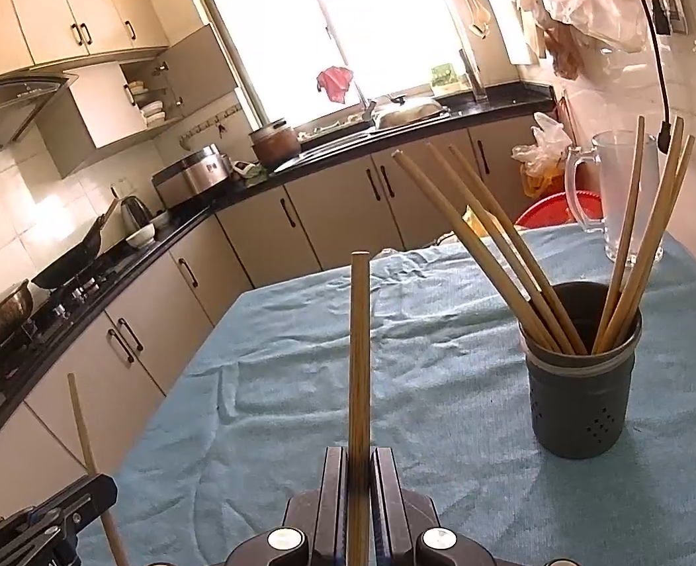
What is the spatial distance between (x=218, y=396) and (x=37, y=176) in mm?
1666

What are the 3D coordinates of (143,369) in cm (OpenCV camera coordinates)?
(-65.9, 25.6, 116.7)

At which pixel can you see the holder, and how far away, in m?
(585, 399), 0.207 m

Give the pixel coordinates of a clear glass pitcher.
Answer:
(621, 194)

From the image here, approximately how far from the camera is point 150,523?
1.021ft

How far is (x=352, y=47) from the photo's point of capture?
180.6 centimetres

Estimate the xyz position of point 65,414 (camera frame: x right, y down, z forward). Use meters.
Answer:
(-0.759, 0.315, 0.853)

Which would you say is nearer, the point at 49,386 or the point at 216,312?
the point at 49,386

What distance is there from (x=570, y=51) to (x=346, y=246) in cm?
113.5

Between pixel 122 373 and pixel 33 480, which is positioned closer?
pixel 33 480

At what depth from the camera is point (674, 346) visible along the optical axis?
10.97 inches

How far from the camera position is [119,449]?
985 millimetres

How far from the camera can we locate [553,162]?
1.094 meters

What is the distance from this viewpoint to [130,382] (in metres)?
1.100

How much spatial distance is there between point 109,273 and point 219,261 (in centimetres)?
49.0

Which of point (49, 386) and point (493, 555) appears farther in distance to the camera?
point (49, 386)

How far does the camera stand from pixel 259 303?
0.662 metres

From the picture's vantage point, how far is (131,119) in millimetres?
1638

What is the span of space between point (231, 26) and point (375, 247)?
150.6cm
